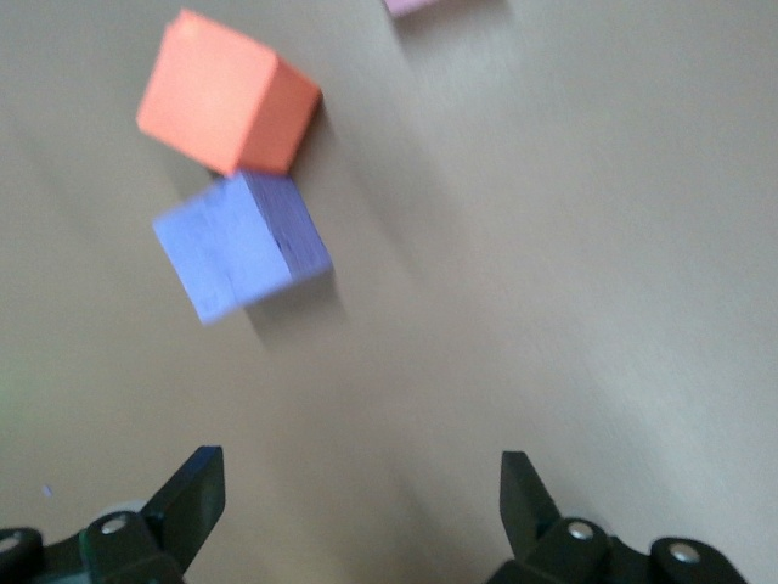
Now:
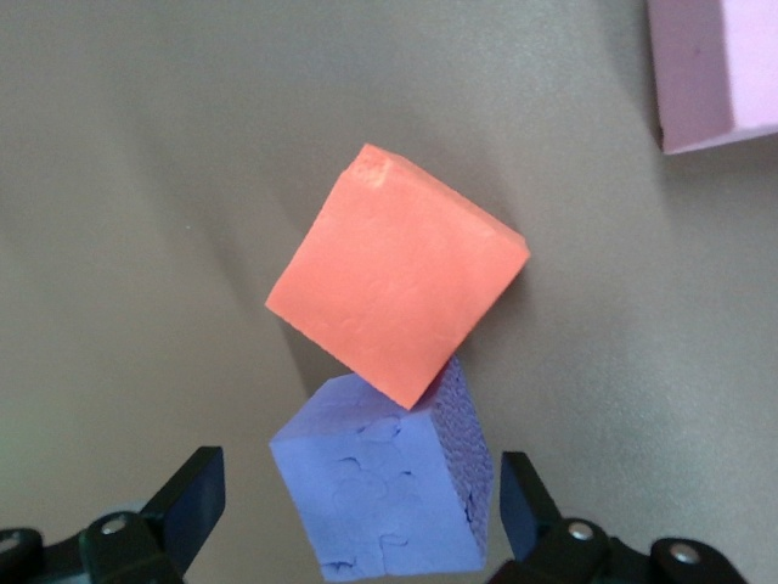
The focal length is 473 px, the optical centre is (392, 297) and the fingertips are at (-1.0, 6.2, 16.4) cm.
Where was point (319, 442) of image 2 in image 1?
[182, 214]
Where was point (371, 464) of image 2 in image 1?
[214, 220]
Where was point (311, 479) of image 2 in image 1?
[180, 241]
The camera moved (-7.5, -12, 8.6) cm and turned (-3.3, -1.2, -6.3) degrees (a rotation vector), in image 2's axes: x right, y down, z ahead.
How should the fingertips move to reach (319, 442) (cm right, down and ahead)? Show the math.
Same point in image 1: (182, 214)
Lens distortion: small
Corrected for the turn = (182, 214) rotated by (3.3, 1.2, 6.3) degrees = (203, 164)
Shift in y = 164 - 442 = -278 px
Pixels from centre = 164 - 297 = -133 px
Depth = (focal length × move down - pixels from centre × move ahead) / shift = (473 × (-12) - (-133) × 8.6) / (-278) = (-5676 - (-1143.8)) / (-278) = -4532.2 / (-278) = 16.3 cm
Right of the camera = (x - centre x) × depth / focal length = (319 - 392) × 16.3 / 473 = -2.5 cm
Down from the camera = (y - centre y) × depth / focal length = (442 - 297) × 16.3 / 473 = 5.0 cm
From the fingertips = (right, down, depth) - fingertips = (-2.5, 5.0, 16.3) - (-1.0, 6.2, 16.4) = (-1.5, -1.2, -0.1) cm
Between the fingers? maybe
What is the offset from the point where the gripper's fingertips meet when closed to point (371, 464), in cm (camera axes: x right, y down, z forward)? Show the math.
Same point in image 1: (214, 220)
Lens distortion: small
Corrected for the turn = (214, 220) rotated by (3.3, 1.2, 6.3) degrees = (234, 174)
Shift in y = 174 - 464 = -290 px
Pixels from centre = 174 - 297 = -123 px
Depth = (focal length × move down - pixels from centre × move ahead) / shift = (473 × (-12) - (-123) × 8.6) / (-290) = (-5676 - (-1057.8)) / (-290) = -4618.2 / (-290) = 15.9 cm
Right of the camera = (x - centre x) × depth / focal length = (371 - 392) × 15.9 / 473 = -0.7 cm
Down from the camera = (y - centre y) × depth / focal length = (464 - 297) × 15.9 / 473 = 5.6 cm
From the fingertips = (right, down, depth) - fingertips = (-0.7, 5.6, 15.9) - (-1.0, 6.2, 16.4) = (0.3, -0.6, -0.5) cm
Between the fingers? yes
